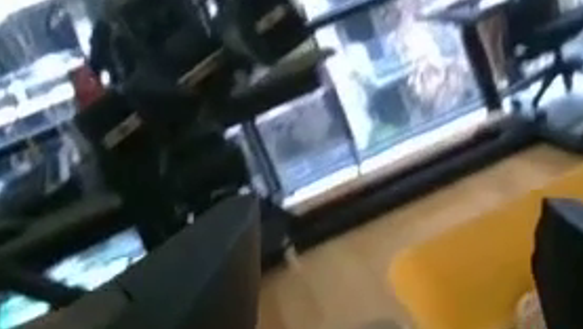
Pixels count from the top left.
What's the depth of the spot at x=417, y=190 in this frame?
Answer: 78.3 cm
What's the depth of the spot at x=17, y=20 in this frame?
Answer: 333.5 cm
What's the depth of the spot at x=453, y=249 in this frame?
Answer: 46.8 cm
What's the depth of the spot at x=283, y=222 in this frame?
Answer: 76.9 cm
